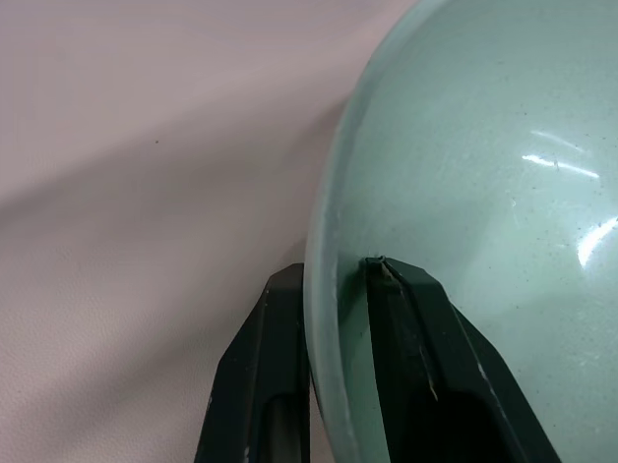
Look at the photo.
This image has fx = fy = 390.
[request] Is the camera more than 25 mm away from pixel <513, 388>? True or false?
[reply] true
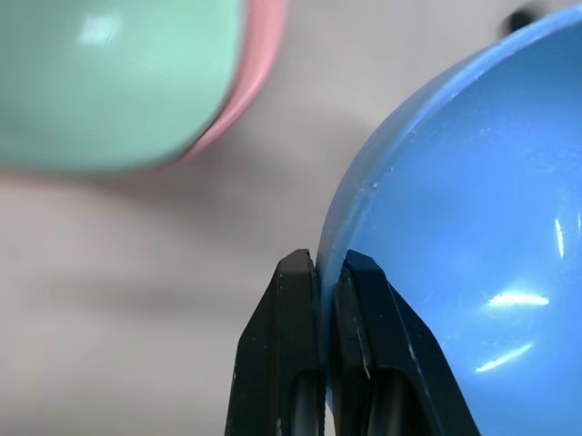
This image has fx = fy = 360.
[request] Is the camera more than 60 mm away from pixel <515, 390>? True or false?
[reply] true
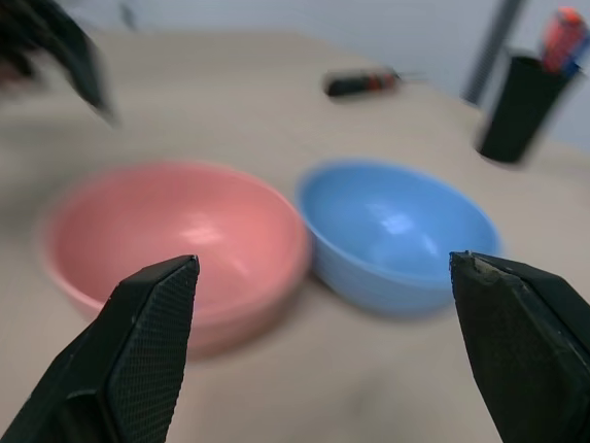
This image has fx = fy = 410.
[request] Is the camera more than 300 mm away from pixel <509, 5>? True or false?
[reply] true
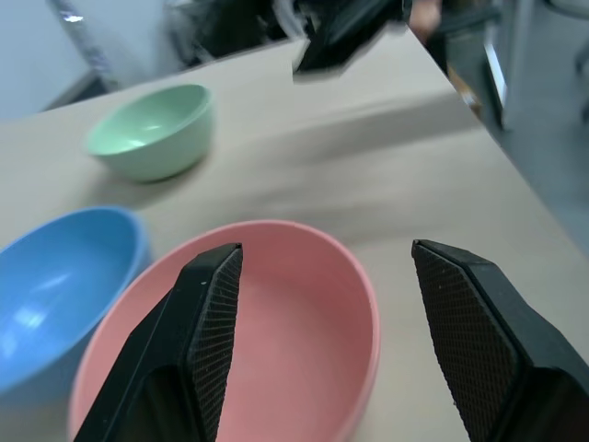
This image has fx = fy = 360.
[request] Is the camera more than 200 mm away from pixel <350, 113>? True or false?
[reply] true
